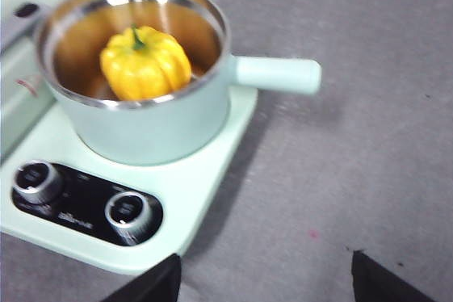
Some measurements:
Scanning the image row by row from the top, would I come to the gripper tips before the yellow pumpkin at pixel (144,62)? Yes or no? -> no
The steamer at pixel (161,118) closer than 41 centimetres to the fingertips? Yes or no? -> yes
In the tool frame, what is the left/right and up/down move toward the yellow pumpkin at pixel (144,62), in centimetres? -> 11 centimetres left; 5 centimetres up
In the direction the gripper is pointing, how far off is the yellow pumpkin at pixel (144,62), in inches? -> 10 inches
